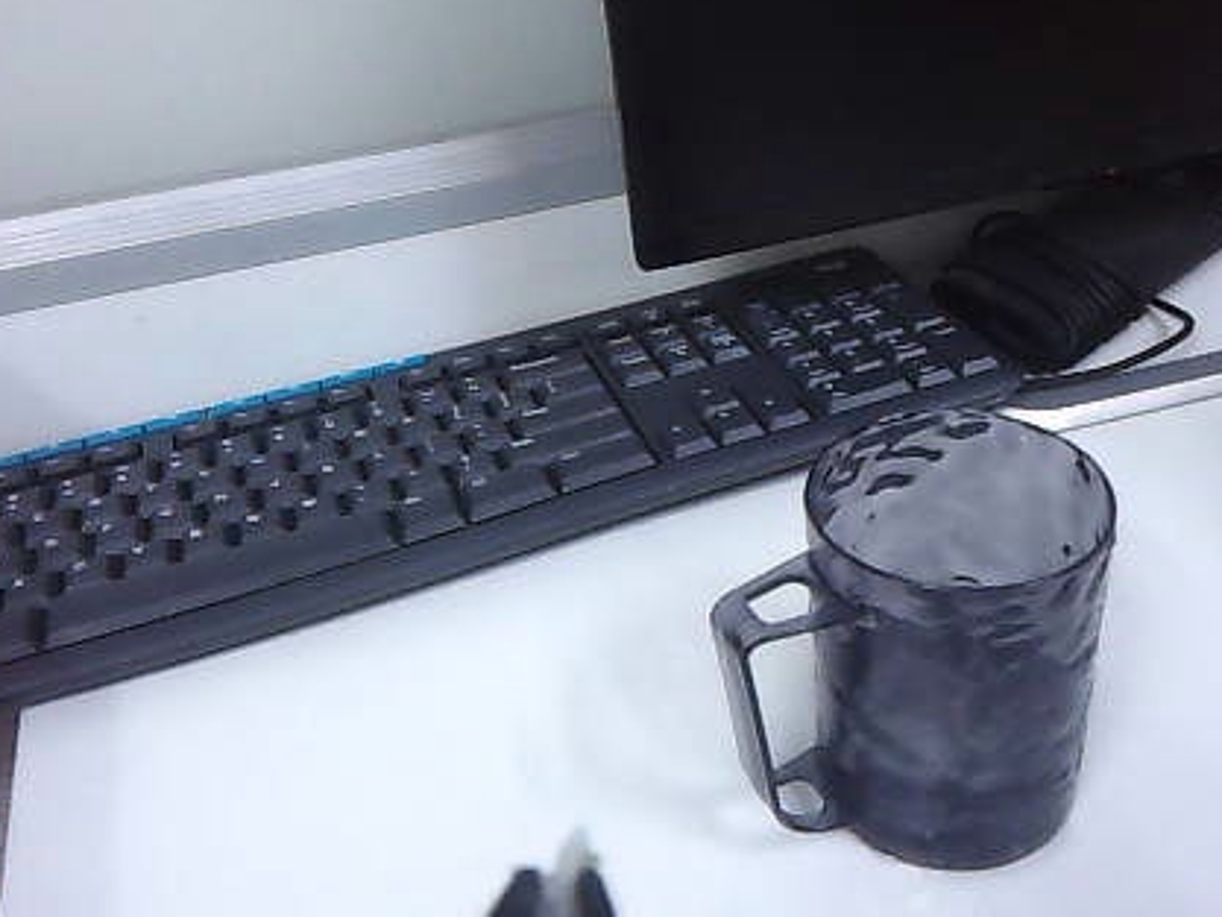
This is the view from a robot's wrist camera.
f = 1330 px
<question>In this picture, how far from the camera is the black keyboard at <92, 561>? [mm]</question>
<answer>458 millimetres.</answer>
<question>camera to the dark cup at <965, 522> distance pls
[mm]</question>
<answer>390 millimetres.</answer>
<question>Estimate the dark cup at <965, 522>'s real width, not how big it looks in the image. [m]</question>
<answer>0.093 metres.</answer>
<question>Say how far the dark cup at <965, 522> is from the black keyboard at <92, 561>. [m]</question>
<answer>0.295 metres.</answer>
